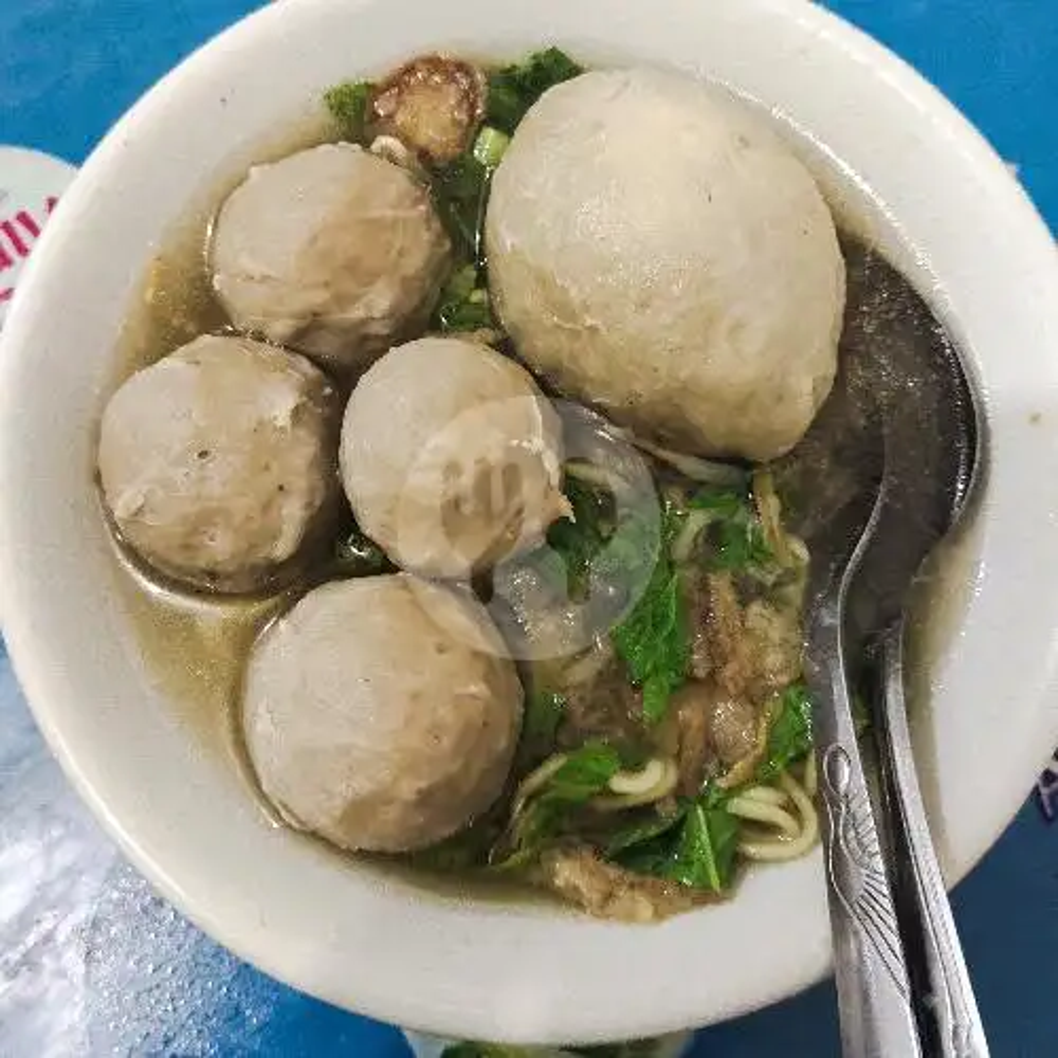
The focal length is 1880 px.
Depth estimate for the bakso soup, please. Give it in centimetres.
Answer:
roughly 32.4 cm
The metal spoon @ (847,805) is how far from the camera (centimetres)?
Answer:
roughly 31.1 cm
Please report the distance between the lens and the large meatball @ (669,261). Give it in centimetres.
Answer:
roughly 32.2 cm
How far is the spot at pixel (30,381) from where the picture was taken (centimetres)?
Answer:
roughly 33.0 cm
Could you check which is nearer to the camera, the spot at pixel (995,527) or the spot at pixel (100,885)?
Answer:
the spot at pixel (995,527)
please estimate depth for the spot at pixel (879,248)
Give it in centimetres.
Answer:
roughly 35.4 cm
